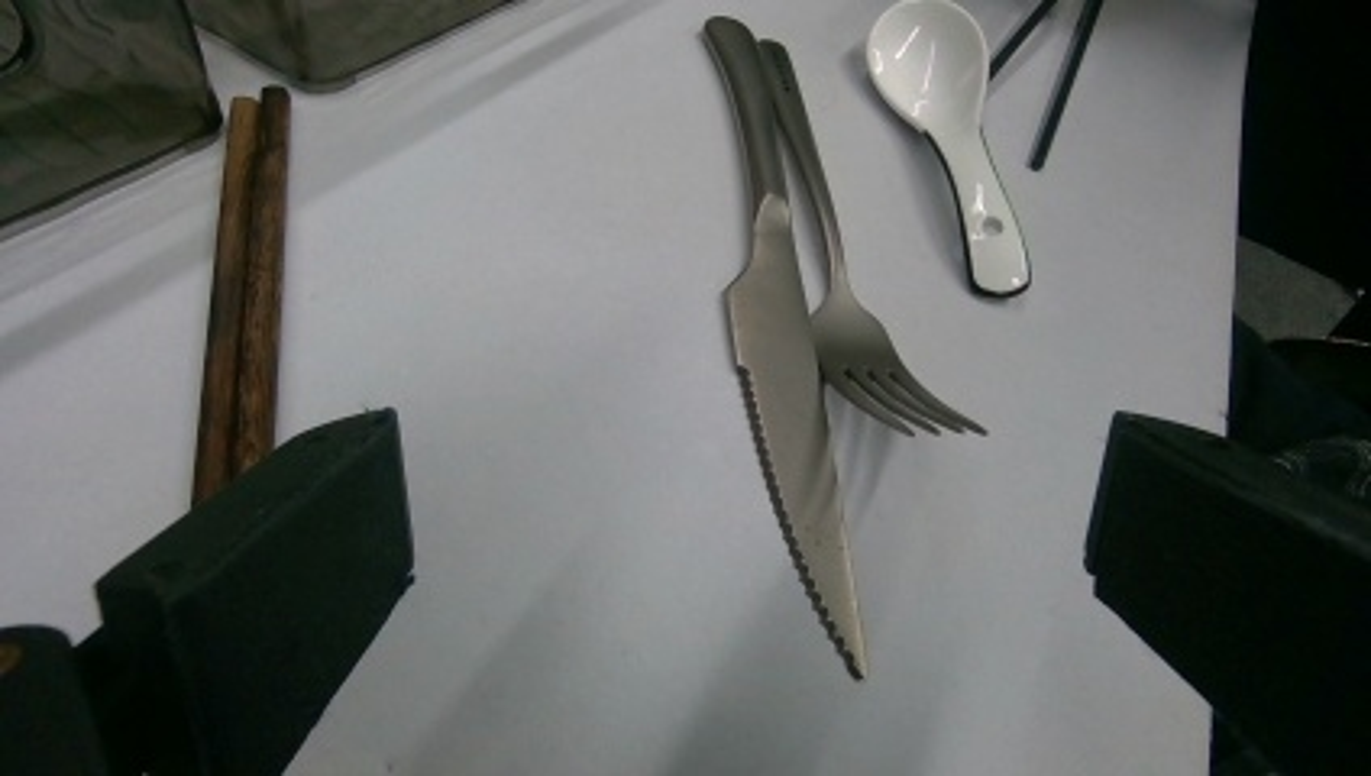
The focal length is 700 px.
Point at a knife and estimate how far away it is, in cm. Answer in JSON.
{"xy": [767, 312], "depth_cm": 18.0}
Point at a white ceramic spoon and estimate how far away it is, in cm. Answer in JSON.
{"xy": [926, 43], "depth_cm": 25.5}
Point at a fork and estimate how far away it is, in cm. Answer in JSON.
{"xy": [864, 370], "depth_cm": 17.4}
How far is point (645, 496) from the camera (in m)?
0.146
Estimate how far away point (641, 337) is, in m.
0.170
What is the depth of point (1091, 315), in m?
0.210
